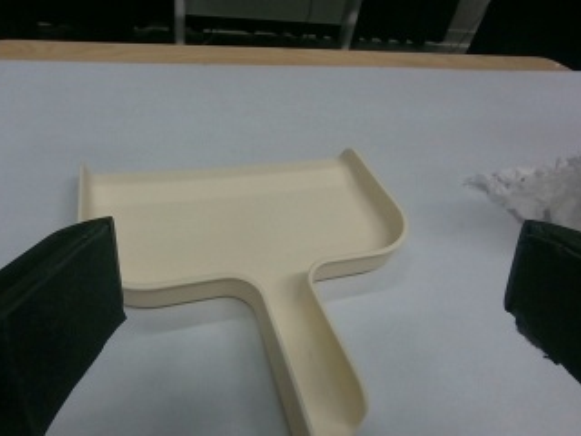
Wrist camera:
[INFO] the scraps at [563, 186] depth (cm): 30.9
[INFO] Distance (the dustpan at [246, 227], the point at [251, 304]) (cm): 5.2
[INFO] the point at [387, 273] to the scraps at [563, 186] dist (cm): 18.8
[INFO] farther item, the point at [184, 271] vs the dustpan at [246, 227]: dustpan at [246, 227]
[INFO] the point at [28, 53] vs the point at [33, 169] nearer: point at [33, 169]
